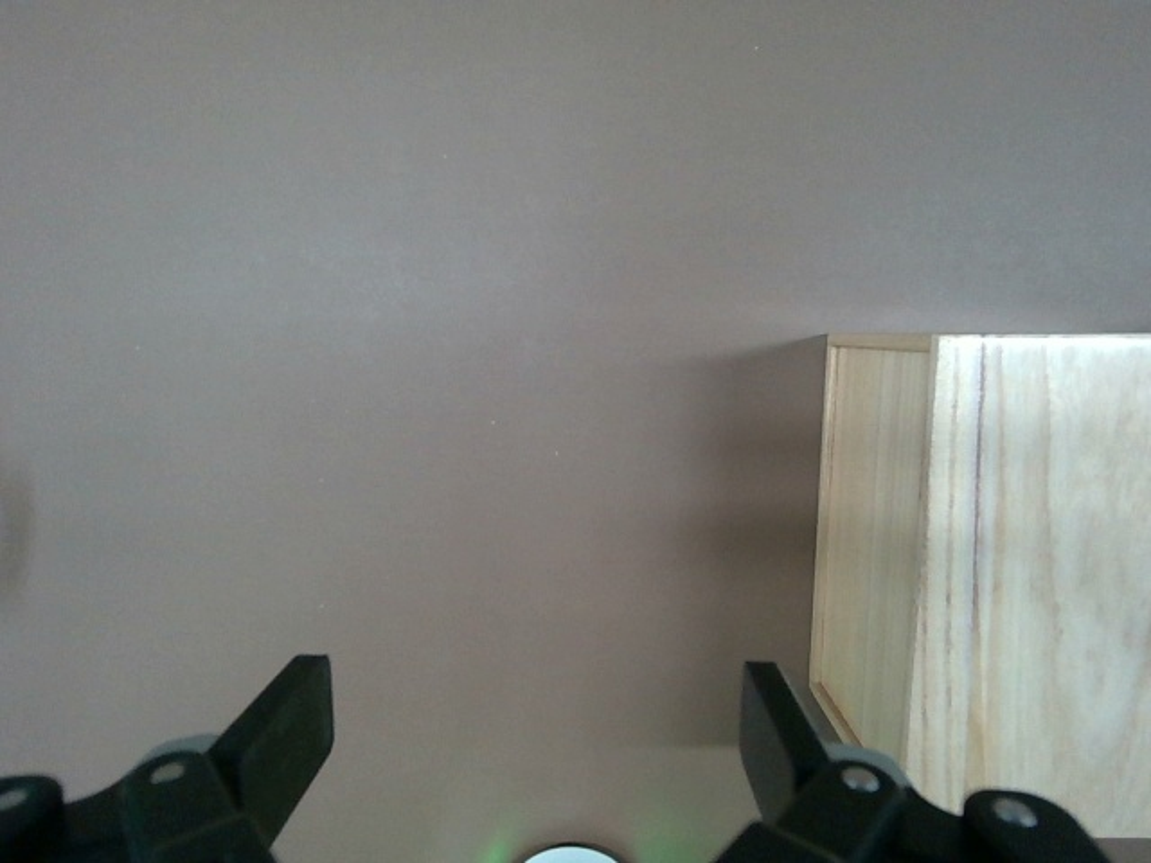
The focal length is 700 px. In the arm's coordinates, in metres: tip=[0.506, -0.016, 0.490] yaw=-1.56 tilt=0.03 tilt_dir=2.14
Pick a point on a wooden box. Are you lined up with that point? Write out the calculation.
Wooden box: pixel (1026, 574)
Where the gripper would land: (585, 449)
Gap right in the picture ≈ 0.290 m
Gap up in the picture ≈ -0.060 m
Picture right, in the arm's axes = (cos(yaw), sin(yaw)) = (cos(-1.56), sin(-1.56)) = (0.011, -1.000)
Picture up, in the arm's axes = (-sin(yaw), cos(yaw)) = (1.000, 0.011)
Move = gap right × picture right + gap up × picture up = 0.290 × (0.011, -1.000) + (-0.060) × (1.000, 0.011) = (-0.057, -0.291) m
New position = tip + move = (0.506, -0.016) + (-0.057, -0.291) = (0.449, -0.307) m
Distance to move = √((-0.057)² + (-0.291)²) = 0.297 m
Lined up (within 0.02 m)? 0.297 ≥ 0.02, so no
